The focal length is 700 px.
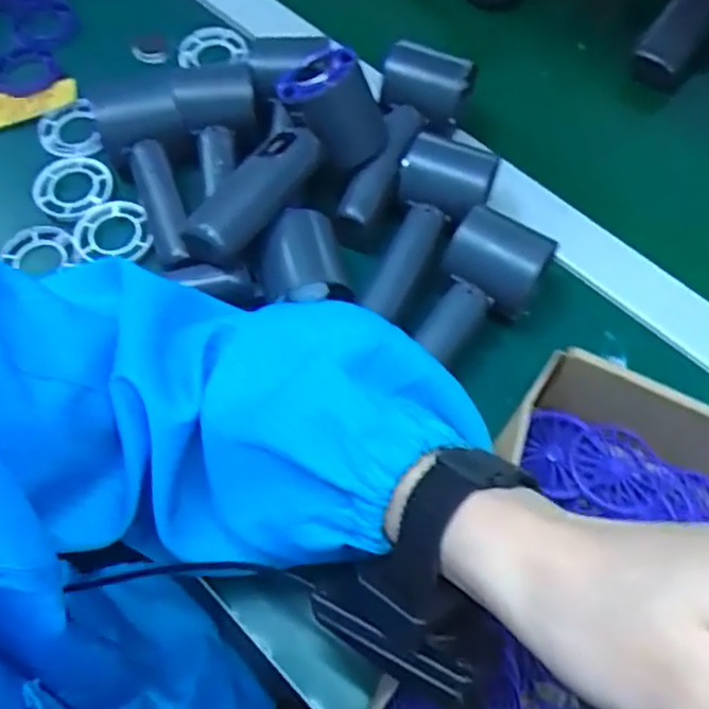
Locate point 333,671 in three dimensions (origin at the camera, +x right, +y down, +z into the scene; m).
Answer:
(-0.011, 0.161, 0.355)

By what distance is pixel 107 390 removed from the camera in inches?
11.62

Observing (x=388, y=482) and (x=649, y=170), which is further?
(x=649, y=170)

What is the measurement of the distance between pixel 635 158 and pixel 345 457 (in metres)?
0.428

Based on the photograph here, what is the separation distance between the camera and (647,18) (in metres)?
0.545

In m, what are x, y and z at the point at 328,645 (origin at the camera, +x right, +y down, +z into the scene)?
(-0.013, 0.150, 0.358)

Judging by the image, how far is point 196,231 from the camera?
1.270ft

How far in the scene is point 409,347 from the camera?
0.299m

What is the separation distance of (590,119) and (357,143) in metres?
0.223

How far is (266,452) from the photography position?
0.268 meters

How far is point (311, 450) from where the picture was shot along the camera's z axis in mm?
258

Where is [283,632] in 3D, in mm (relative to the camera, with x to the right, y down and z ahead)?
(-37, 144, 363)

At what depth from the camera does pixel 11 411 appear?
0.254 m

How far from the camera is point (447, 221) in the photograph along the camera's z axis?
0.432m

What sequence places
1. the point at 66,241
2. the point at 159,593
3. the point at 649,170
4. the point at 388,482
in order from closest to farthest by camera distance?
1. the point at 388,482
2. the point at 66,241
3. the point at 159,593
4. the point at 649,170

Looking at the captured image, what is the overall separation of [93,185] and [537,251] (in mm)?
295

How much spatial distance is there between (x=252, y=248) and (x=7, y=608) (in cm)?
22.9

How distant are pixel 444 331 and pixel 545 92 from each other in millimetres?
252

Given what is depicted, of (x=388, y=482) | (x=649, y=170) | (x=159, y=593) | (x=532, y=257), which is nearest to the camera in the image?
(x=388, y=482)

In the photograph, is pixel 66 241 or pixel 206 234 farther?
pixel 66 241

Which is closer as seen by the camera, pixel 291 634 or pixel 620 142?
pixel 291 634

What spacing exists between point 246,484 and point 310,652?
128 millimetres

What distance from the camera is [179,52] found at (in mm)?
519
